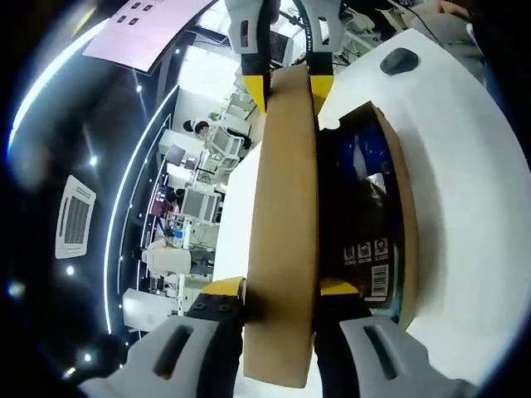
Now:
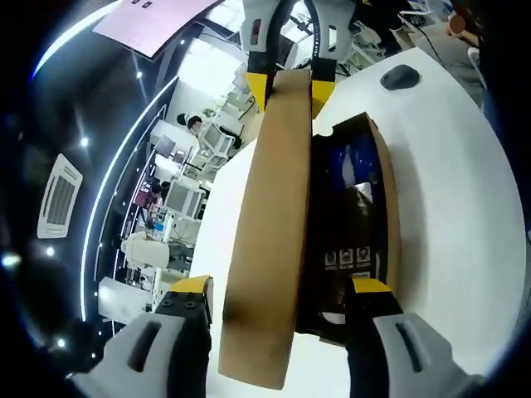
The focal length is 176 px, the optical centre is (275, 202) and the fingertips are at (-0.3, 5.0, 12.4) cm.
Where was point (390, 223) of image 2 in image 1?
[405, 213]
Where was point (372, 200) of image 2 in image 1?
[386, 190]
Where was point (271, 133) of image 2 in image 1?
[275, 134]
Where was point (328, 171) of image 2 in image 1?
[339, 164]
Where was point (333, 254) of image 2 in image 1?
[352, 249]
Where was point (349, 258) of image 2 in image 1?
[367, 251]
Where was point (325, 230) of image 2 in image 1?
[341, 224]
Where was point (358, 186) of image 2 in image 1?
[371, 177]
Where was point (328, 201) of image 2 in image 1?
[342, 195]
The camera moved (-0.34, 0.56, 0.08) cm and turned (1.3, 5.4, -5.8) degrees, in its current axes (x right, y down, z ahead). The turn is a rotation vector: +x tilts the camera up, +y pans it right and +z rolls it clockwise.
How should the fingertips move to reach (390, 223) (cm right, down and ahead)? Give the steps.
In image 1: (405, 213)
Lens distortion: too large to triangulate
Depth by eye: about 16.6 cm
Right of the camera: about 12.9 cm
Down from the camera: about 2.4 cm
Offset = (right, down, depth) - fingertips = (12.9, 2.4, 16.6) - (-0.3, 5.0, 12.4) = (13.2, -2.6, 4.2) cm
Between the fingers? no
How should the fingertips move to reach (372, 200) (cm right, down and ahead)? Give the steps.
In image 1: (386, 190)
Lens distortion: too large to triangulate
Depth by eye: about 18.9 cm
Right of the camera: about 11.7 cm
Down from the camera: about -0.2 cm
Offset = (right, down, depth) - fingertips = (11.7, -0.2, 18.9) - (-0.3, 5.0, 12.4) = (12.0, -5.2, 6.5) cm
Between the fingers? no
